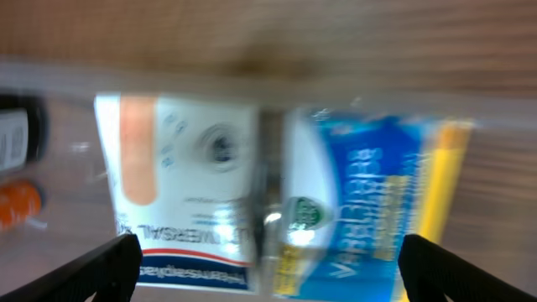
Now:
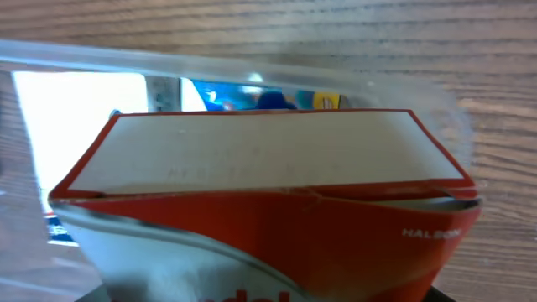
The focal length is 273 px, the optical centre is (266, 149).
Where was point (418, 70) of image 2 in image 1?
[521, 81]
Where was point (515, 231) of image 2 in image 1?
out of view
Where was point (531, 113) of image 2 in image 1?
out of view
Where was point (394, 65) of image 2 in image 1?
[497, 76]
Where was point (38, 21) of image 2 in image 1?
[98, 34]
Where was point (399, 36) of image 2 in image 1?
[505, 46]
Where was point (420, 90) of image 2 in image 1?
[522, 101]
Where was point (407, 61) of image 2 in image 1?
[511, 72]
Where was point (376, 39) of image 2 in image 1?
[479, 50]
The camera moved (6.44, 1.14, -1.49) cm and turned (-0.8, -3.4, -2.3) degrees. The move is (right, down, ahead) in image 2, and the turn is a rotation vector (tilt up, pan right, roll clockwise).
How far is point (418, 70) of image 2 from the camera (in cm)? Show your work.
In image 1: (521, 81)
Lens distortion: small
With the camera's turn undone = (521, 81) rotated by (0.8, 3.4, 2.3) degrees = (557, 84)
Parallax in x = 557 − 418 = 139 px
Pixels from centre = 557 − 266 = 291 px
Depth = (focal length × move right − pixels from centre × move ahead) ÷ parallax = (273 × 6.44 − 291 × (-1.49)) ÷ 139 = (1758.12 − (-433.59)) ÷ 139 = 2191.71 ÷ 139 = 15.8 cm
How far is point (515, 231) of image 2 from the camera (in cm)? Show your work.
In image 1: out of view, so can't triangulate
Estimated depth ≈ 17.2 cm
